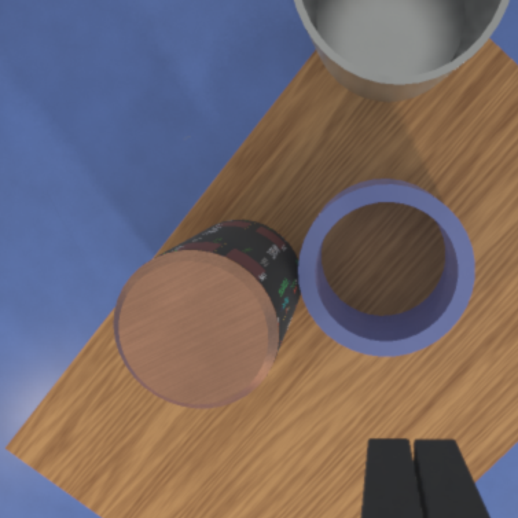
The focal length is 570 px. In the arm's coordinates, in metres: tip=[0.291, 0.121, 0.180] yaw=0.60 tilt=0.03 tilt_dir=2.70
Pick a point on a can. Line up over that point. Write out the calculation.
Can: at (209, 313)
Spot straight below the gripper: (376, 246)
Error right in the picture ≈ -0.075 m
Error up in the picture ≈ -0.010 m
Picture right, in the arm's axes = (cos(yaw), sin(yaw)) = (cos(0.60), sin(0.60)) = (0.825, 0.565)
Picture up, in the arm's axes = (-sin(yaw), cos(yaw)) = (-0.565, 0.825)
Move = error right × picture right + error up × picture up = -0.075 × (0.825, 0.565) + (-0.010) × (-0.565, 0.825) = (-0.056, -0.051) m
Goal = tip + move = (0.291, 0.121) + (-0.056, -0.051) = (0.235, 0.070) m
Length of the move = √((-0.056)² + (-0.051)²) = 0.076 m
Lined up before moving (within 0.02 m)? 0.076 ≥ 0.02, so no
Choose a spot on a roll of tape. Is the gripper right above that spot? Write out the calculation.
Roll of tape: at (410, 322)
Spot straight below the gripper: (376, 246)
Error right in the picture ≈ 0.019 m
Error up in the picture ≈ -0.041 m
Picture right, in the arm's axes = (cos(yaw), sin(yaw)) = (cos(0.60), sin(0.60)) = (0.825, 0.565)
Picture up, in the arm's axes = (-sin(yaw), cos(yaw)) = (-0.565, 0.825)
Move = error right × picture right + error up × picture up = 0.019 × (0.825, 0.565) + (-0.041) × (-0.565, 0.825) = (0.039, -0.023) m
Goal = tip + move = (0.291, 0.121) + (0.039, -0.023) = (0.330, 0.098) m
Length of the move = √(0.039² + (-0.023)²) = 0.045 m
Lined up (within 0.02 m)? 0.045 ≥ 0.02, so no
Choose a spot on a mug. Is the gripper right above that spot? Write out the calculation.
Mug: at (400, 15)
Spot straight below the gripper: (376, 246)
Error right in the picture ≈ 0.011 m
Error up in the picture ≈ 0.128 m
Picture right, in the arm's axes = (cos(yaw), sin(yaw)) = (cos(0.60), sin(0.60)) = (0.825, 0.565)
Picture up, in the arm's axes = (-sin(yaw), cos(yaw)) = (-0.565, 0.825)
Move = error right × picture right + error up × picture up = 0.011 × (0.825, 0.565) + 0.128 × (-0.565, 0.825) = (-0.063, 0.112) m
Goal = tip + move = (0.291, 0.121) + (-0.063, 0.112) = (0.228, 0.233) m
Length of the move = √((-0.063)² + 0.112²) = 0.129 m
Lined up (within 0.02 m)? 0.129 ≥ 0.02, so no
